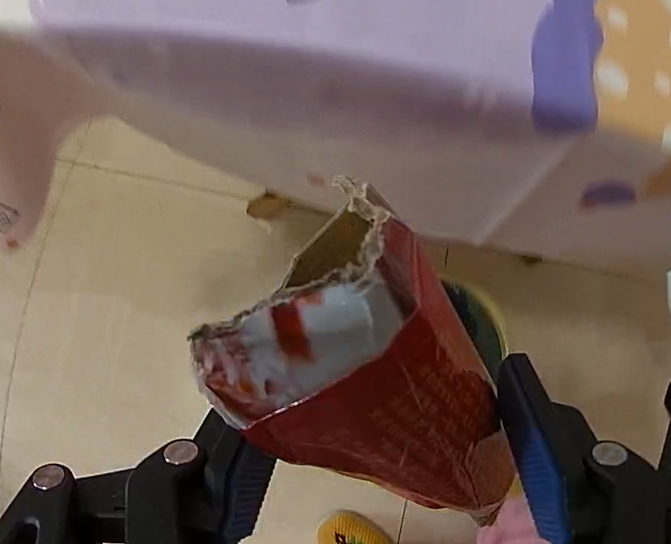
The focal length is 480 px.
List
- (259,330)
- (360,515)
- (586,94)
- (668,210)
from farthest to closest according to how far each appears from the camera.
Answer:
1. (360,515)
2. (668,210)
3. (586,94)
4. (259,330)

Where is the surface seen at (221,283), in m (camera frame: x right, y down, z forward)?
(-0.208, 0.022, 0.851)

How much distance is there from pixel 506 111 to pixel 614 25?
0.321 feet

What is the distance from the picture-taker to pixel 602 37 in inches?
7.65

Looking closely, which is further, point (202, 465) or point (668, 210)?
point (668, 210)

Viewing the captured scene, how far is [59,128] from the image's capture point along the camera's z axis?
0.306m

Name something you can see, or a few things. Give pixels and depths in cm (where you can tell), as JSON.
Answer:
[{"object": "table", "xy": [273, 11], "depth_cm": 19.4}, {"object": "torn red cardboard box", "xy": [380, 366]}]

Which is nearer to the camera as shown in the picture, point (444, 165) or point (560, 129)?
point (560, 129)

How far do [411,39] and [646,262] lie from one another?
0.762ft

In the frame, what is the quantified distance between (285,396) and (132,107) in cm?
23.0

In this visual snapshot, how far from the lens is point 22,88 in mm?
246

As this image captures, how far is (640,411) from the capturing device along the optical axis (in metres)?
0.798

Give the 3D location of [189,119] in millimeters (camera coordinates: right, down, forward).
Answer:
(-82, -82, 244)

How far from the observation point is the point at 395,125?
212 millimetres

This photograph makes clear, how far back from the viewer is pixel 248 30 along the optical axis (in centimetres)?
19.1

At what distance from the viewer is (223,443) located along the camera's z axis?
87 mm

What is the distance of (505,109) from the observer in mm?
186

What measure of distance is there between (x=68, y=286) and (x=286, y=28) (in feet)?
2.753
